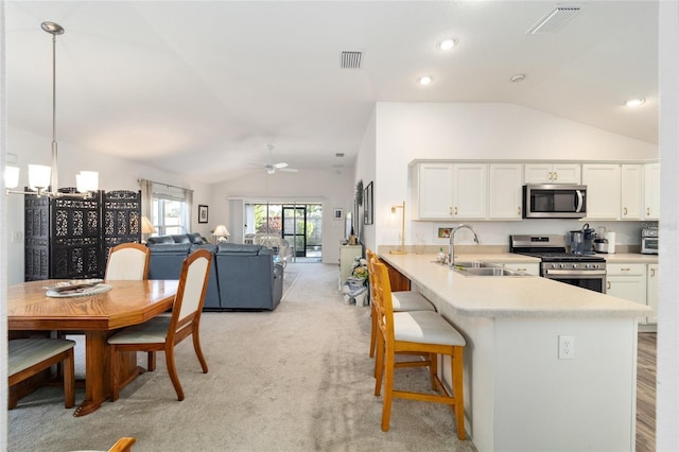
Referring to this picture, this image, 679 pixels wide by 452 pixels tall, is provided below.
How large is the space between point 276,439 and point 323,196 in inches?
316

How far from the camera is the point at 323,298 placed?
496 centimetres

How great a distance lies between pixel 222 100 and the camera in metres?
4.32

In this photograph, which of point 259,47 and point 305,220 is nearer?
point 259,47

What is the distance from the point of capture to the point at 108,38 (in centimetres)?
295

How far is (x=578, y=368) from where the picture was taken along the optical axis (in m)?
1.46

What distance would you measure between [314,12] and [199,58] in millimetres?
1432

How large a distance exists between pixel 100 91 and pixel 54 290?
2.67 metres

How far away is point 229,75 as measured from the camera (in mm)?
3547

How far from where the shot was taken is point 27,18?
8.48 ft

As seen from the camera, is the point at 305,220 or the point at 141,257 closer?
the point at 141,257

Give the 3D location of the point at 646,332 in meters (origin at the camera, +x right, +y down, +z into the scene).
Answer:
(3.39, 1.18, 3.44)

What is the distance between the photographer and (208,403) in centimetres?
211

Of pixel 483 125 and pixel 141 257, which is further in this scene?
pixel 483 125

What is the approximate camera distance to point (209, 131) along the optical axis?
218 inches

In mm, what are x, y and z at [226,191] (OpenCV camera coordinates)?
(-3531, -1078, 9742)

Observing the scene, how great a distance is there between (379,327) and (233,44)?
2811 millimetres

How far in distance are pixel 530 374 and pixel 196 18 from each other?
337cm

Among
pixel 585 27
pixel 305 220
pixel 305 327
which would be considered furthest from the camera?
pixel 305 220

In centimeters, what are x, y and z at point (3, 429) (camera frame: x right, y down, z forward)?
(-56, 34, 52)

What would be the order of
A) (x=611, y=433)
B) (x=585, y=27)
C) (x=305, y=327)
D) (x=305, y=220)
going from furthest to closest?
(x=305, y=220), (x=305, y=327), (x=585, y=27), (x=611, y=433)

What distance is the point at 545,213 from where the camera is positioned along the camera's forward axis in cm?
362

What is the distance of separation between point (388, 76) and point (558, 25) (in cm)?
154
